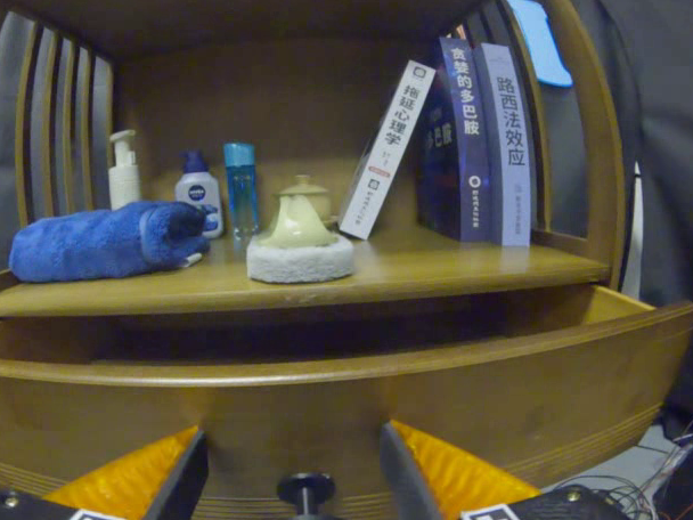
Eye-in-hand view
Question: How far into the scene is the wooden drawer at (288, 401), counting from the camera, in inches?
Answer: 5.3 in.

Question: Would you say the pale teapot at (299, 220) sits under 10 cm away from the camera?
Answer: No.

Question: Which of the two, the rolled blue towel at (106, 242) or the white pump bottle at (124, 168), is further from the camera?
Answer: The white pump bottle.

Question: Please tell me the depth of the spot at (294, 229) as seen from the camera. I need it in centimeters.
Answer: 24.6 cm.

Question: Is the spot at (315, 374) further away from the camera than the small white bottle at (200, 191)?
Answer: No.

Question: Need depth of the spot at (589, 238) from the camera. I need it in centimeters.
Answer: 27.9 cm.

